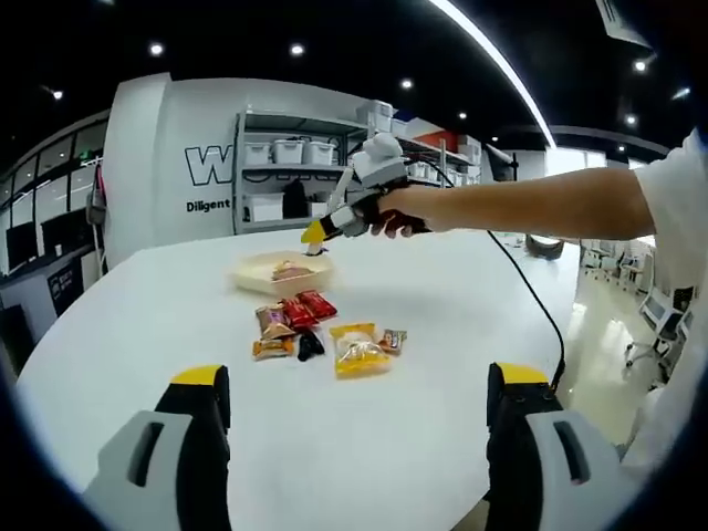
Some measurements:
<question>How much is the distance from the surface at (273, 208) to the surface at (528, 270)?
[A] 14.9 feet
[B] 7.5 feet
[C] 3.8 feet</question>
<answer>B</answer>
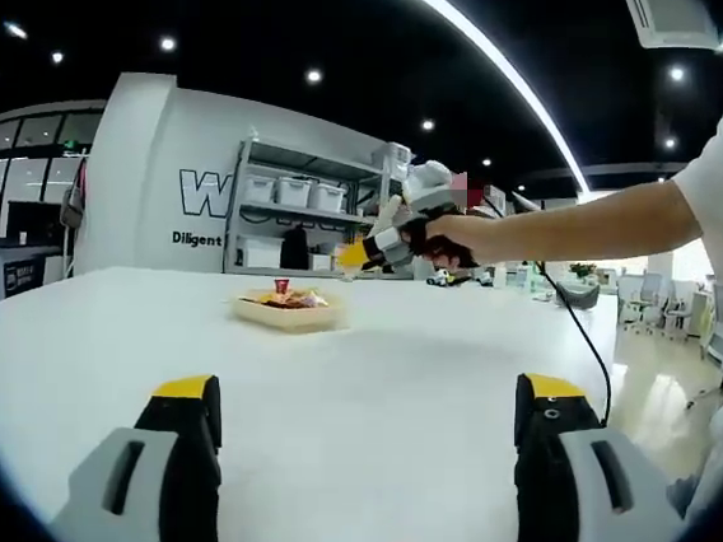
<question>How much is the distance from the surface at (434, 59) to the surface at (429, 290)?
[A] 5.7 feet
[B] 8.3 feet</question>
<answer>B</answer>
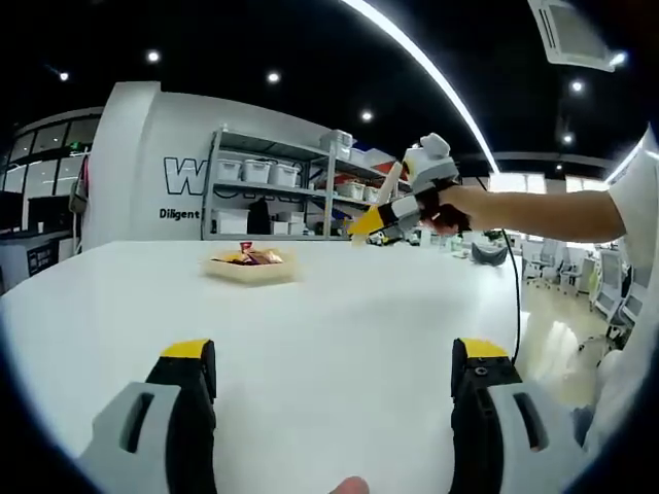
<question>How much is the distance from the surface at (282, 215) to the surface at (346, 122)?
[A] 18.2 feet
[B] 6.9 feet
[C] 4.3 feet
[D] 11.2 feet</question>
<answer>B</answer>
